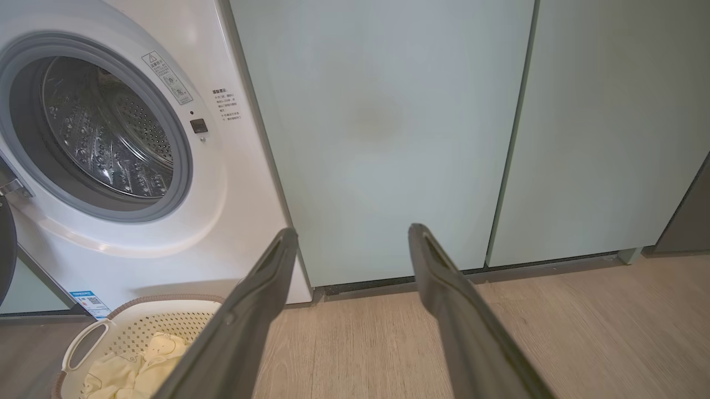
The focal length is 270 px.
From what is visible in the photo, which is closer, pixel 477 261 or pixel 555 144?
pixel 555 144

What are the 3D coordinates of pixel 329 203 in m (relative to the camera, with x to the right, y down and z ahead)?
(-0.047, 0.010, 0.518)

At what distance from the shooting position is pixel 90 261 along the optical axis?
574mm

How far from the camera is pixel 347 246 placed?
580 millimetres

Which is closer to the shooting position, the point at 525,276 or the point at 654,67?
the point at 654,67

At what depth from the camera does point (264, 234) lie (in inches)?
21.59

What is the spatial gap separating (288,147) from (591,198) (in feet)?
1.999

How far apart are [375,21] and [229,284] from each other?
23.54 inches

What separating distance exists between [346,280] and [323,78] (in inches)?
17.28

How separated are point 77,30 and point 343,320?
706mm

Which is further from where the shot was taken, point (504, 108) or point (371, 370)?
point (371, 370)

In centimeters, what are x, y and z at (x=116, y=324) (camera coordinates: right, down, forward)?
(-50.4, 26.7, 55.6)

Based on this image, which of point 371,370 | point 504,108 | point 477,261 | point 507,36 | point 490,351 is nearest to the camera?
point 490,351

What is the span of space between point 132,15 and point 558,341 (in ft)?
3.030

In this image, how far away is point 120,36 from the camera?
0.363 m

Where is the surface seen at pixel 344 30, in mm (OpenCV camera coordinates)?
(-13, -230, 369)

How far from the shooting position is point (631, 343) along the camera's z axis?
1.726 ft

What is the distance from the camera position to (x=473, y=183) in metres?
0.514

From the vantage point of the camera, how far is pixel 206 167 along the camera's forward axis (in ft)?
1.577

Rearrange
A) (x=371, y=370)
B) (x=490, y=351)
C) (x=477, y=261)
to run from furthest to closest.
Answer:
1. (x=477, y=261)
2. (x=371, y=370)
3. (x=490, y=351)

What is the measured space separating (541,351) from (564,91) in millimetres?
500

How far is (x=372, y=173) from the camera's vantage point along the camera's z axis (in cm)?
48.9

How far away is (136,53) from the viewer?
14.87 inches
